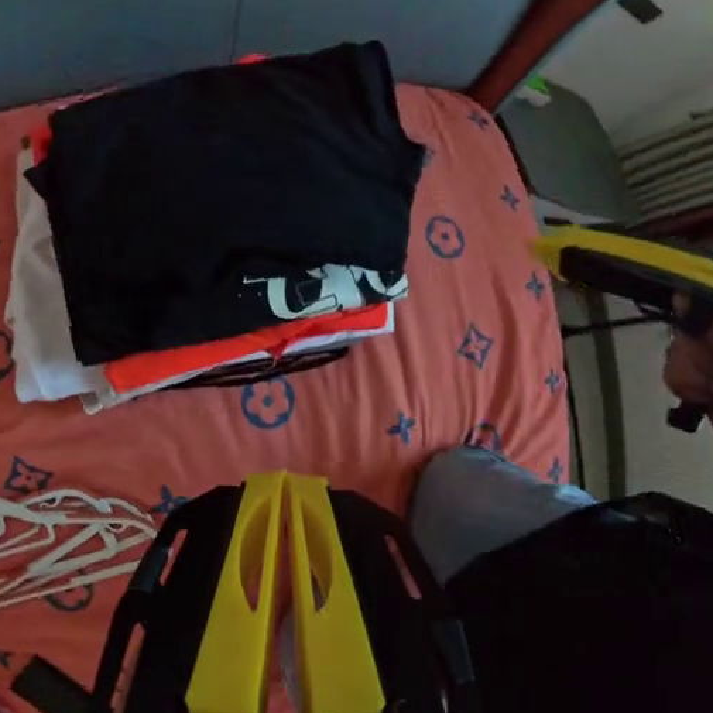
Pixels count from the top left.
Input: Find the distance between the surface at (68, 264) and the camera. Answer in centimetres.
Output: Roughly 28.0 cm.
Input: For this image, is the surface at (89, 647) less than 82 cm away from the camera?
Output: Yes.
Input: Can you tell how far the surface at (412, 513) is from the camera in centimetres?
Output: Roughly 58.1 cm.
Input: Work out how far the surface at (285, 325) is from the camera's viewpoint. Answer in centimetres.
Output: Roughly 38.3 cm.
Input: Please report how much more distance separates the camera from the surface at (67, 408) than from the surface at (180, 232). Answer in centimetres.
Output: Roughly 11.7 cm.
